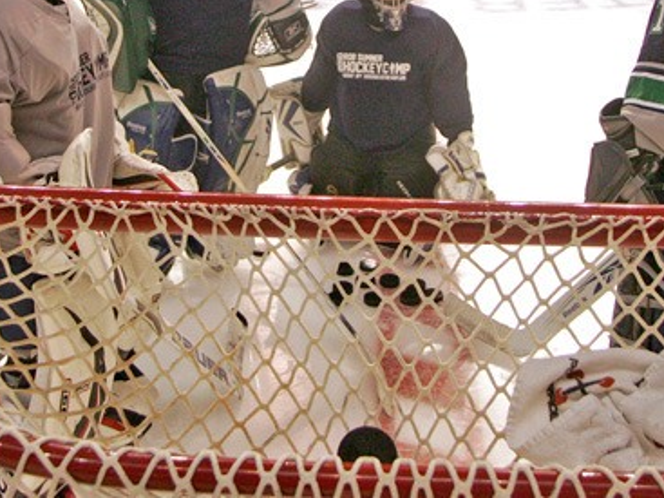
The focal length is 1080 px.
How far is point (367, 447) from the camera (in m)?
1.244
